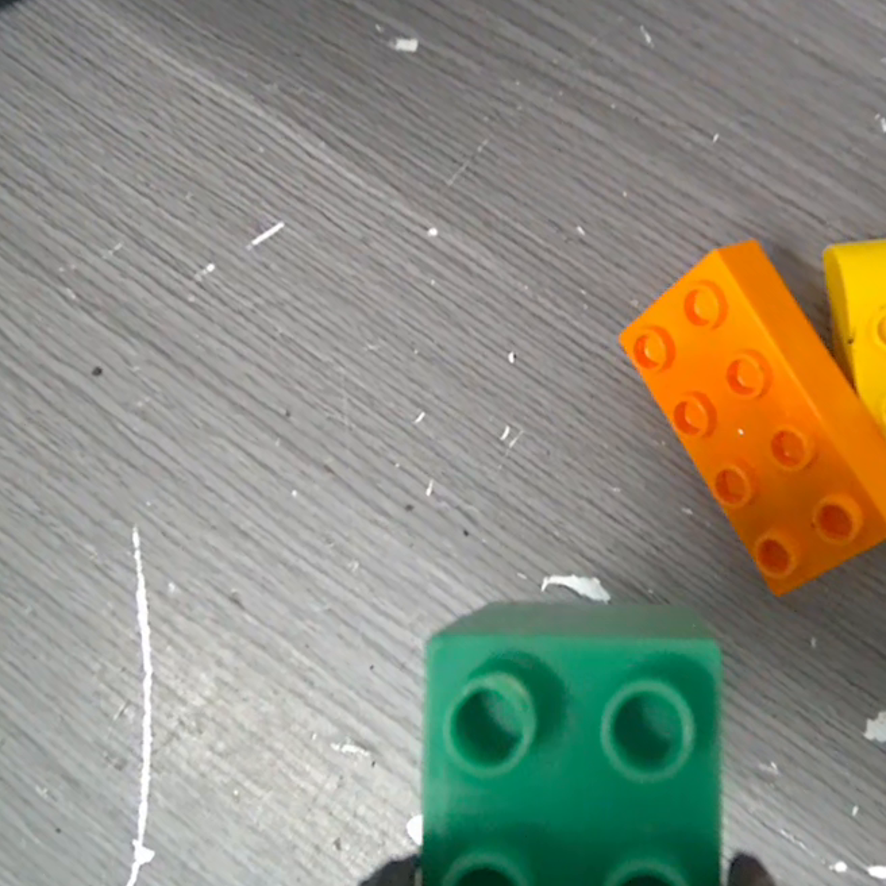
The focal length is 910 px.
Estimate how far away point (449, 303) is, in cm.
22.3
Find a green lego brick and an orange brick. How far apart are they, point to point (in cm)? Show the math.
Green lego brick: pixel (567, 779), depth ≈ 9.2 cm
Orange brick: pixel (802, 470), depth ≈ 18.2 cm
Offset in the image plane ≈ 5.1 cm
Depth offset = 18.2 − 9.2 = 9.0 cm
Straight-line distance = √(offset in the image plane² + depth offset²) = √(5.1² + 9.0²) = 10.3 cm
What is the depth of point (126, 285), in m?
0.23
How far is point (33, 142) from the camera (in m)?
0.24
